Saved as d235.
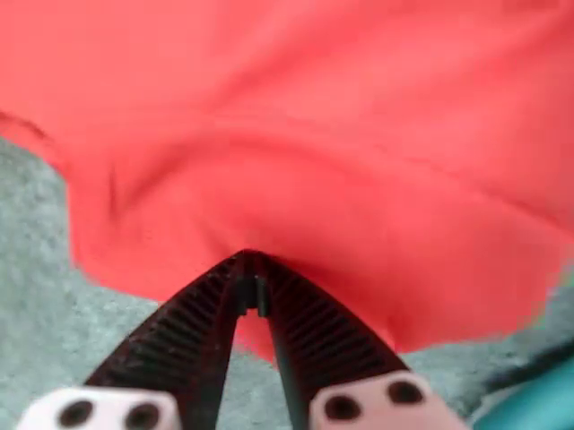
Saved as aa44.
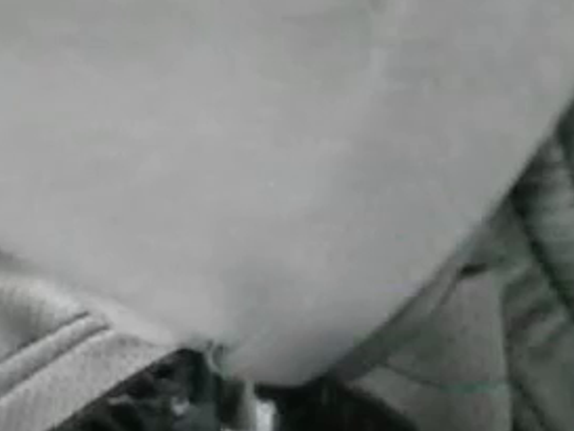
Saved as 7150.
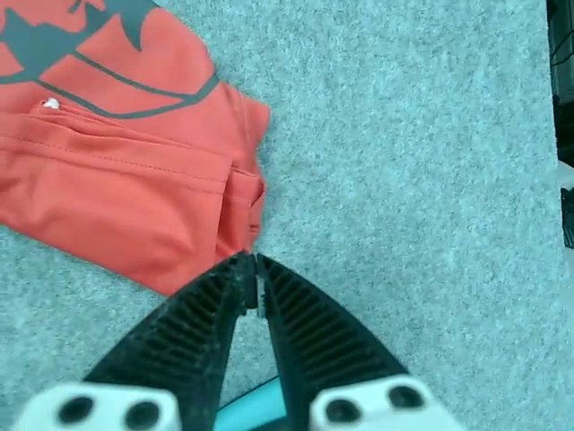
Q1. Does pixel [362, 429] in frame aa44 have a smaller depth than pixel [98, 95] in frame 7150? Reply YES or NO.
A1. YES

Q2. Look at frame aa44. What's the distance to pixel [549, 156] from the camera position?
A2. 9.2 centimetres

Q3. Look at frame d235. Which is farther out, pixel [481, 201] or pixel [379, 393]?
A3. Pixel [481, 201]

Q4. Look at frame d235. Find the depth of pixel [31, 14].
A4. 10.4 centimetres

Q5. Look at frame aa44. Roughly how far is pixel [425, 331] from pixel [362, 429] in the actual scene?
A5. 1.4 centimetres

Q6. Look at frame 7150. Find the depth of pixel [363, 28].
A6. 24.4 centimetres

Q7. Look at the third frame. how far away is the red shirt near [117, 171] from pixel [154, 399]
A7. 14.9 centimetres

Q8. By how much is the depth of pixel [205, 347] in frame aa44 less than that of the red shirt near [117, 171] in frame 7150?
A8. 8.1 centimetres

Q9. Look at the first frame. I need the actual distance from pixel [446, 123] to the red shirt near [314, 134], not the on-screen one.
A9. 3.5 centimetres

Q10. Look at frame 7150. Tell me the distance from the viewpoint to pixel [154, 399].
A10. 7.5 centimetres

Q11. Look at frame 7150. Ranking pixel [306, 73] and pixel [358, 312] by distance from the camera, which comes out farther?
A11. Pixel [358, 312]

